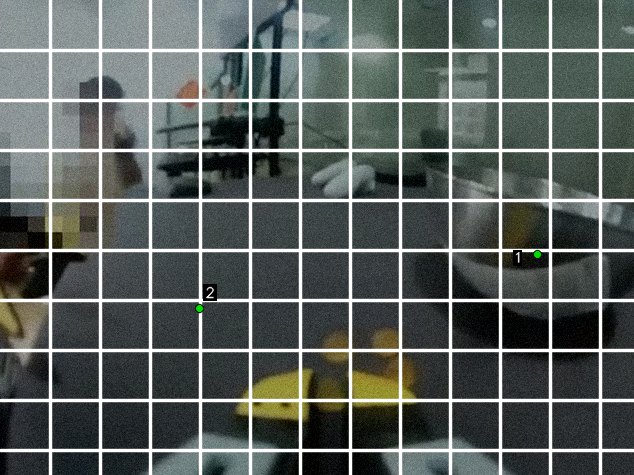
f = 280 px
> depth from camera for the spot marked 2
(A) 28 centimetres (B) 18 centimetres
B
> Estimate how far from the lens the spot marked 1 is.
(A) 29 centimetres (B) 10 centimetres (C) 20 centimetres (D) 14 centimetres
B
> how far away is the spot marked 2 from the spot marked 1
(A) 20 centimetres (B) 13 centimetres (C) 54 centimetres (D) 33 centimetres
A
